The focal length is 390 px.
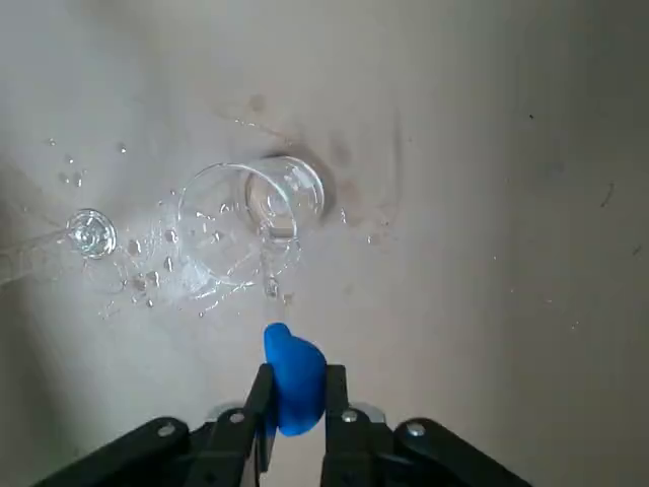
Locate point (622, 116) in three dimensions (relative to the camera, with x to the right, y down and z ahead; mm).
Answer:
(247, -108, 325)

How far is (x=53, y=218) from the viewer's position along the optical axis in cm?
45.7

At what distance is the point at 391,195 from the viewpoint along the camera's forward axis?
0.378m

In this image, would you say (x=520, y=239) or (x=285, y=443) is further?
(x=285, y=443)

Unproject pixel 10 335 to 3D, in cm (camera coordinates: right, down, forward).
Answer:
(-42.3, 12.1, 52.3)

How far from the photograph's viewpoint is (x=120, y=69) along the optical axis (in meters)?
0.391

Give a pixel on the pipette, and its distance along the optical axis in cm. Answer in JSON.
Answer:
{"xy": [296, 386], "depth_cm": 13.6}

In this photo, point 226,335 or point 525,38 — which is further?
point 226,335

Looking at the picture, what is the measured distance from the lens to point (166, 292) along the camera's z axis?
0.457 meters

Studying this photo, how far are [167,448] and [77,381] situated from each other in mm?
536

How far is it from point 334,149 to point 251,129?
0.274 feet

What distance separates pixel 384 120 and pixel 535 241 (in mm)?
181

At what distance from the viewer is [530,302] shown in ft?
1.256

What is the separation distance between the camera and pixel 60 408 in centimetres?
54.5

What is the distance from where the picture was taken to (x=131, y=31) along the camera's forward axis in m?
0.379

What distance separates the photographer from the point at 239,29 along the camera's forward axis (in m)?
0.360

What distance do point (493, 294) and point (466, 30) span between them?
9.51 inches

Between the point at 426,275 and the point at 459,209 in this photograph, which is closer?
the point at 459,209
